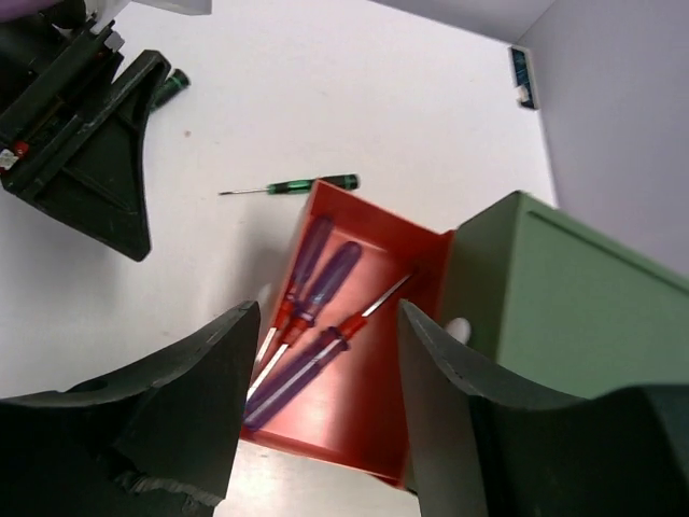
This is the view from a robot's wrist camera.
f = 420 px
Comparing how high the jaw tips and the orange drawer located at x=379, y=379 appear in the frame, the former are higher.
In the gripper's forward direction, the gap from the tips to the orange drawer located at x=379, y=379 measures 2.5 inches.
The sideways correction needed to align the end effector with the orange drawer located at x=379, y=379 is 1.3 inches right.
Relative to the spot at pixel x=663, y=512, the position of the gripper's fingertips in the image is higher.
